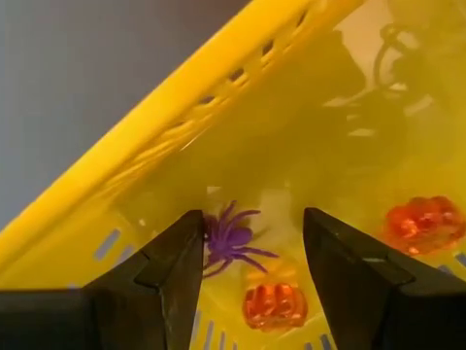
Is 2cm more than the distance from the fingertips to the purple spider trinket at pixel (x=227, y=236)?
yes
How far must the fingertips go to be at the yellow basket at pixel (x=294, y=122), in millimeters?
39
